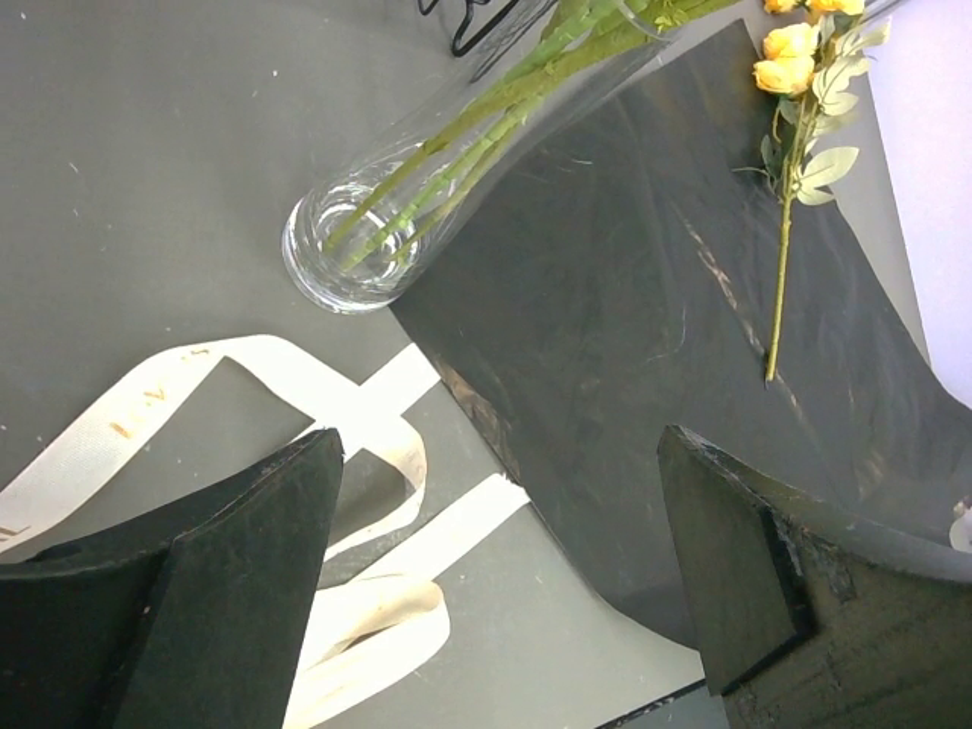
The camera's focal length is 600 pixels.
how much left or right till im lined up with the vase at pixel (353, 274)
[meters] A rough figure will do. 0.07 to the left
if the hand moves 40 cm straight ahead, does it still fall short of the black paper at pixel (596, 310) No.
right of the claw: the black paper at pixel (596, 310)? Yes.
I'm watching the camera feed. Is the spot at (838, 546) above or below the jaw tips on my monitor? Below.
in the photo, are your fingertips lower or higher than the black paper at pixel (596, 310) Lower.
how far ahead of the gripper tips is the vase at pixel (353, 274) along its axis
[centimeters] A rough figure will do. 14
